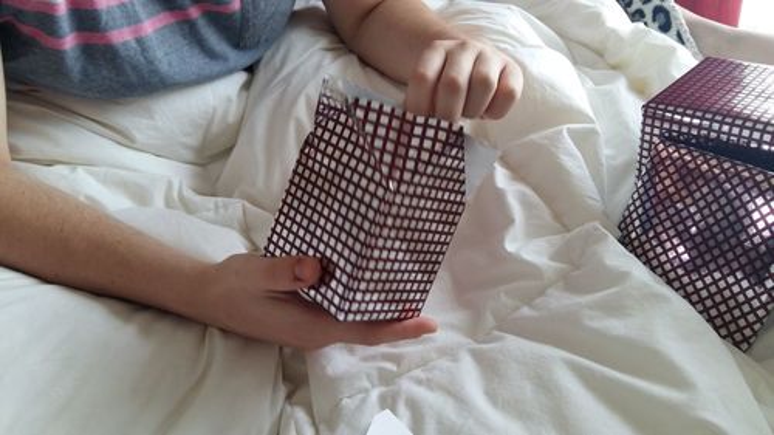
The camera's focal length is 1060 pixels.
Input: gripper aperture needed for the pink metallic pouch at (373, 206), in cm?
Output: around 12 cm
Input: If I'm looking through this camera, how far away is the pink metallic pouch at (373, 206), in cm?
Output: around 72 cm
